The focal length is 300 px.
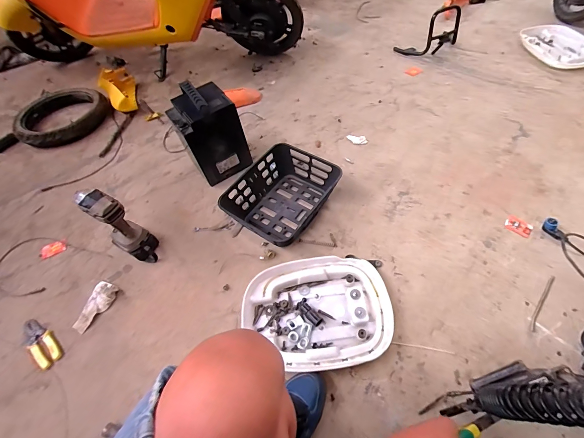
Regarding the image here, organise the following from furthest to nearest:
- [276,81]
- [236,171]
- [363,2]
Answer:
[363,2], [276,81], [236,171]

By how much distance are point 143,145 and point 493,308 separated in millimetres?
1328

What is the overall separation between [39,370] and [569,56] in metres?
2.43

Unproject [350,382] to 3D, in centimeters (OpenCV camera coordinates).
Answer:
(13.5, 36.9, 69.2)

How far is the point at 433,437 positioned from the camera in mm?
413

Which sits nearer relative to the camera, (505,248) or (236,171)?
(505,248)

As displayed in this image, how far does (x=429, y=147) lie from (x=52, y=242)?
1.31 metres

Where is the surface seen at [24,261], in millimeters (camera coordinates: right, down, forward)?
(-777, 122, 939)

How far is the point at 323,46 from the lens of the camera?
1.71m

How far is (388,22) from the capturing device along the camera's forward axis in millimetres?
1875

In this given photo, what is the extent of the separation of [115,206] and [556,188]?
1.34 m

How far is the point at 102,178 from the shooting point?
1170 millimetres

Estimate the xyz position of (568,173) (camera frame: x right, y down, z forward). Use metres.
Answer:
(0.960, -0.160, 0.976)

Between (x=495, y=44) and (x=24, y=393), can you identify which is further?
(x=495, y=44)

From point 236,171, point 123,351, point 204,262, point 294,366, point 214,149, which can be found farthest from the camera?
point 236,171

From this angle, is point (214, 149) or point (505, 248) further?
point (214, 149)

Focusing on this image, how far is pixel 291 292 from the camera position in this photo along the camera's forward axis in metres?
0.83

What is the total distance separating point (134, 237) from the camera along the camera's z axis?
88.3 centimetres

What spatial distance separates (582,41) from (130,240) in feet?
7.53

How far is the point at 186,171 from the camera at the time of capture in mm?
1157

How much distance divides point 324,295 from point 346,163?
517 mm

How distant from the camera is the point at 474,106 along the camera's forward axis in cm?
124.0

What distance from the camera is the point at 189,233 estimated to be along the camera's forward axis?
0.98 meters
